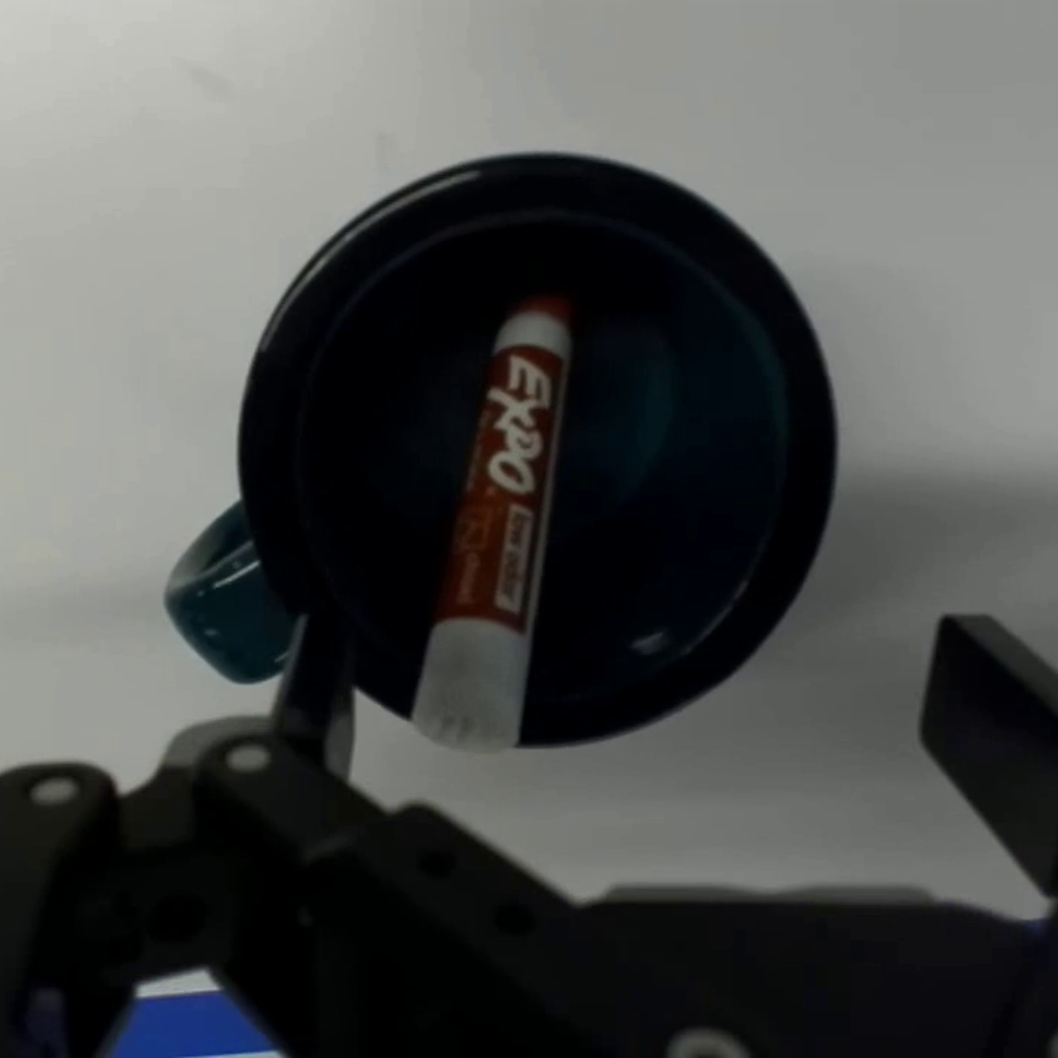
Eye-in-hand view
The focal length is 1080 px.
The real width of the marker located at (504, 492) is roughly 1.6 cm.
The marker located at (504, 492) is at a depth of 19.5 cm.
